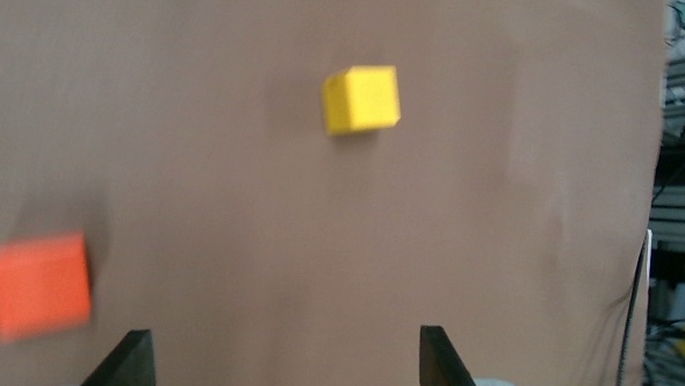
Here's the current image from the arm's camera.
How far ahead of your fingertips is the yellow cube @ (361, 95), counting only the way the gripper faces? Answer in millimetres. -> 244mm
Could you tell me the side and height adjustment to line the gripper up with the yellow cube @ (361, 95)? Answer in millimetres. -> right by 49mm, up by 103mm
What's the spacing between the jaw tips and the orange block @ (38, 276)? Answer in millimetres. -> 200mm
